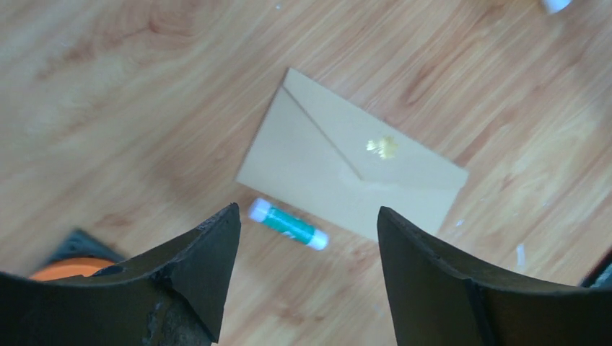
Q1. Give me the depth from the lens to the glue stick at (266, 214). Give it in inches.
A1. 10.6

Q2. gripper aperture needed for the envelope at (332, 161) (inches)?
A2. 4.3

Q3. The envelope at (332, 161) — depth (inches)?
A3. 11.7

